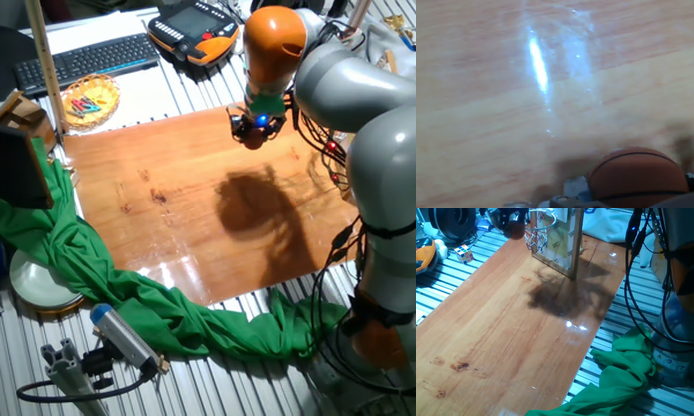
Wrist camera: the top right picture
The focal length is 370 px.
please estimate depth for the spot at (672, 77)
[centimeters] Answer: I'd estimate 38.1 cm.
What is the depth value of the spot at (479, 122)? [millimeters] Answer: It's 382 mm away.
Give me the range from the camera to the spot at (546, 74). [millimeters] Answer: About 382 mm.
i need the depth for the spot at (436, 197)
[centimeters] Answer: Roughly 38.2 cm from the viewpoint.
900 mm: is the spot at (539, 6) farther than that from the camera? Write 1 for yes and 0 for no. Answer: 0
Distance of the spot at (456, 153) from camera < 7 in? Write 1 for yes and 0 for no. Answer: 0
